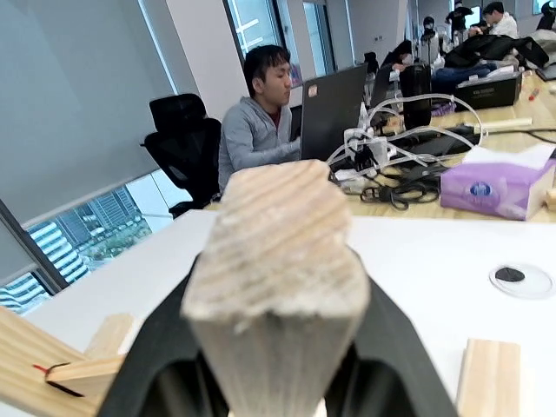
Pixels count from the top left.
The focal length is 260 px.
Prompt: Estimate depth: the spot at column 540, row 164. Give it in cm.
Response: 37.2 cm

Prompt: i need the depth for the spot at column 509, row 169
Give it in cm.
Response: 38.4 cm

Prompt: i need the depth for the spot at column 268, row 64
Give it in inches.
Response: 41.0 in

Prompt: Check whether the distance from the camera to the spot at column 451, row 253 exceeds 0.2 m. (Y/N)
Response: Y

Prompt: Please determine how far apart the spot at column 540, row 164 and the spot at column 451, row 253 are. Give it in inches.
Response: 7.4 in

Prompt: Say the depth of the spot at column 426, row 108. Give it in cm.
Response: 90.8 cm

